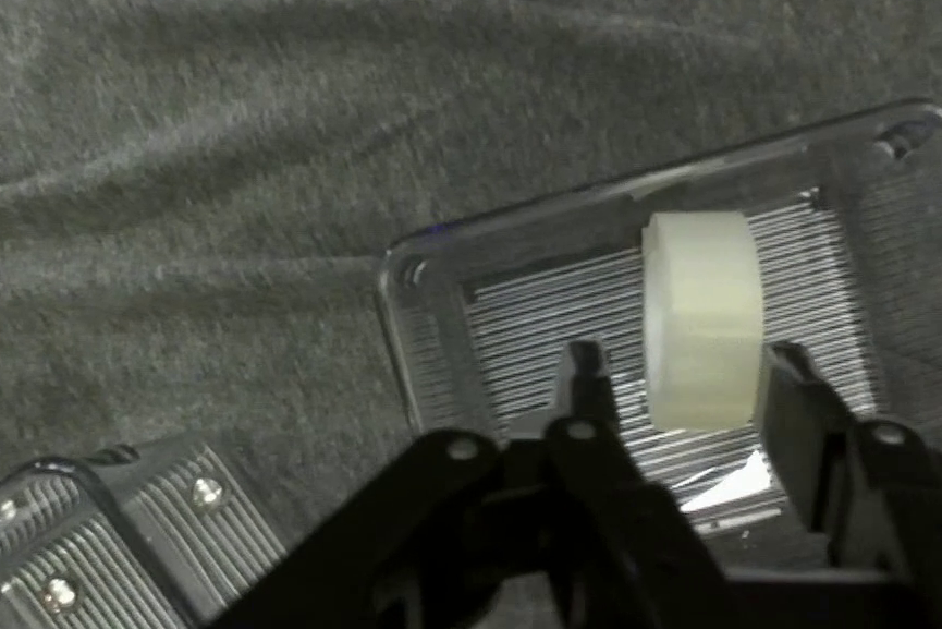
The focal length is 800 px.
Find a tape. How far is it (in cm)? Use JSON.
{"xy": [704, 317], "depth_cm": 17.5}
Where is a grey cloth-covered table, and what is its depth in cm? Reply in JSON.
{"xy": [179, 109], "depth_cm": 22.5}
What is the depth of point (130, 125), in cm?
22.6
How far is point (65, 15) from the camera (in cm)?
22.2
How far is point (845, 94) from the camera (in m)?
0.22
